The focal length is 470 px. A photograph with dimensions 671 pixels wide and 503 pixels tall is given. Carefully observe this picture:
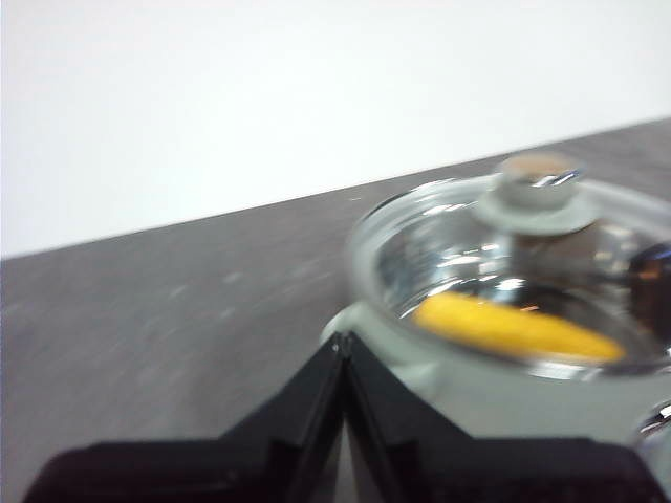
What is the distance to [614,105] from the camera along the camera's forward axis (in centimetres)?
91.4

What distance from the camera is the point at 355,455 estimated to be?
0.106m

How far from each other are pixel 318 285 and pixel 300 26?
1.249 feet

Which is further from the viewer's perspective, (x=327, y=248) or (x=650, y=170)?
(x=650, y=170)

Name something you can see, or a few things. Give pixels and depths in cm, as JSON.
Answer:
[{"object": "corn", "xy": [514, 327], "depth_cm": 32.5}]

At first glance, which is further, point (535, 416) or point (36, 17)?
point (36, 17)

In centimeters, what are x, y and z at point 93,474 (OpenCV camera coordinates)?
(-2.8, 2.5, 5.3)

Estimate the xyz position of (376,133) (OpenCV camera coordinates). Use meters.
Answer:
(0.055, -0.194, 0.779)

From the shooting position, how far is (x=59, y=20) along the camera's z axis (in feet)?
1.918

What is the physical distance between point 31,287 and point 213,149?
0.978 feet

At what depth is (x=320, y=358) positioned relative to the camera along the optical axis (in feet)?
0.366

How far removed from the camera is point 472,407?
246 mm

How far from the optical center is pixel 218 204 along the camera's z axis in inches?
29.33

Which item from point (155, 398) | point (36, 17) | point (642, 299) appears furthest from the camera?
point (36, 17)

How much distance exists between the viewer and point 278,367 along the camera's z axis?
436 mm

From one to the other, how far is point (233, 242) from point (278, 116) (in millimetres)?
205

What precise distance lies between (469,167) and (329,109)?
0.905ft

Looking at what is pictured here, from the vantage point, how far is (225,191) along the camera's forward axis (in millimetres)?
739
